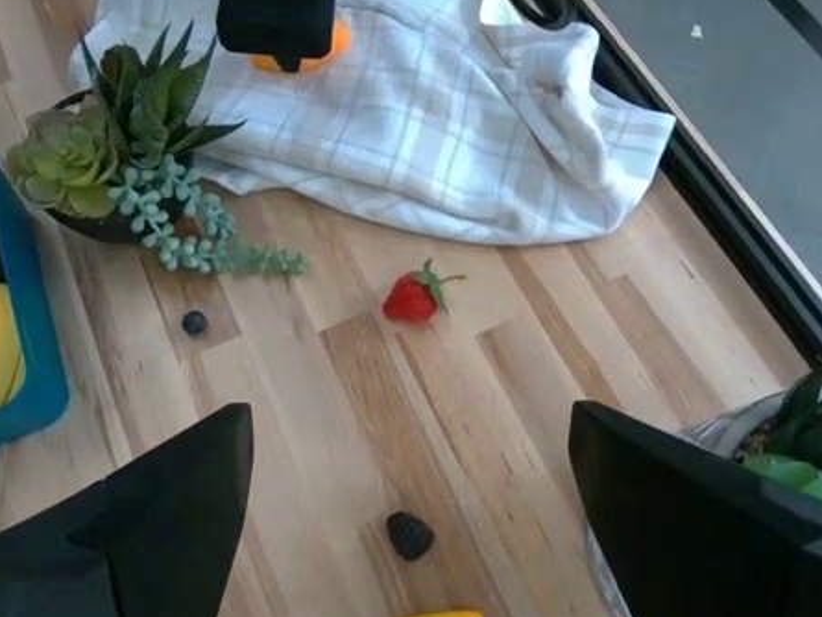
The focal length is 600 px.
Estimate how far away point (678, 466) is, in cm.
7.7
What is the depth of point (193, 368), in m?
0.377
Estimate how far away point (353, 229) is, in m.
0.413
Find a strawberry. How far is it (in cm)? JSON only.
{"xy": [409, 296], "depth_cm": 37.1}
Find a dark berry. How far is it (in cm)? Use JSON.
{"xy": [407, 534], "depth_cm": 33.1}
